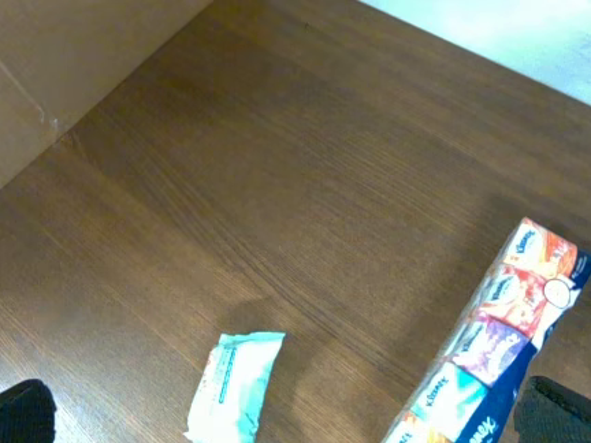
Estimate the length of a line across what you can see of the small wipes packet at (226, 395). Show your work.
Actual span: about 5.9 cm
Edges: (198, 388), (262, 405)
Span in pixels = sqrt((262 - 198)^2 + (405 - 388)^2) = 66 px
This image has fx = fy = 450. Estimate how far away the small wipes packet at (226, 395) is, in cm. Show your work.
Depth = focal length * actual span / span in pixels = 450 * 5.9 / 66 = 40.2 cm
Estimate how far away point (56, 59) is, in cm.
51.6
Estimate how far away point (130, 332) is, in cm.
46.3
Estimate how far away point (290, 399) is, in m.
0.424
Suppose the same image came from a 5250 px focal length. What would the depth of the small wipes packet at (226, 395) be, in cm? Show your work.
Depth = focal length * actual span / span in pixels = 5250 * 5.9 / 66 = 469.3 cm
